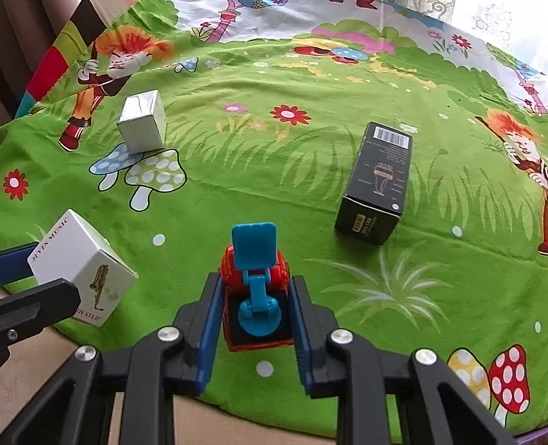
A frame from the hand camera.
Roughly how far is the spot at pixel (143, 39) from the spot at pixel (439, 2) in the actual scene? 556 mm.
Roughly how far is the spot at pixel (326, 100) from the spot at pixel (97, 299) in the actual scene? 282 mm.
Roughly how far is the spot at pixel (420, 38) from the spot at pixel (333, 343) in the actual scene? 540 mm.
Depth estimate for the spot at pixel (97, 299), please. 119 mm.
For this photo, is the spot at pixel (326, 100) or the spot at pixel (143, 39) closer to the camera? The spot at pixel (326, 100).
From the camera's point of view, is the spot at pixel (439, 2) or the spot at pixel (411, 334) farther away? The spot at pixel (439, 2).
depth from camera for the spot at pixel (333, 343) 76 mm.
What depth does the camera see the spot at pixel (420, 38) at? 382 mm.
